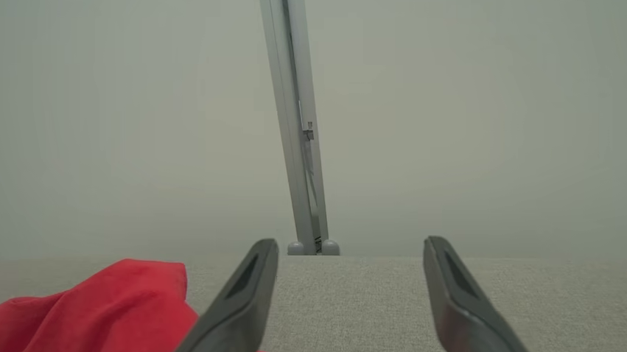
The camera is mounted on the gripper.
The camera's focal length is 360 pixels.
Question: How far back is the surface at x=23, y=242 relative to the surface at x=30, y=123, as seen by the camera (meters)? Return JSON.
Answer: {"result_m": 0.142}

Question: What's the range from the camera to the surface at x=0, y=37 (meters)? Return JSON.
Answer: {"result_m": 0.837}

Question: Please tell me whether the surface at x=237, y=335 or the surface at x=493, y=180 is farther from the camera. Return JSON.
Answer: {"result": "surface at x=493, y=180"}

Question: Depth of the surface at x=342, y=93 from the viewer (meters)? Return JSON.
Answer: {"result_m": 0.698}

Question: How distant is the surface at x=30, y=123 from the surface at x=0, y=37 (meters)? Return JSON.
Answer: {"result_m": 0.181}

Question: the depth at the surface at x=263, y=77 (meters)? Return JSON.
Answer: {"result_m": 0.721}

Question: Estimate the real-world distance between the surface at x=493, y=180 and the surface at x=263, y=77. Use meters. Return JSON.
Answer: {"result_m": 0.479}

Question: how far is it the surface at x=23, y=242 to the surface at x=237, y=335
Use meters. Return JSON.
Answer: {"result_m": 1.240}

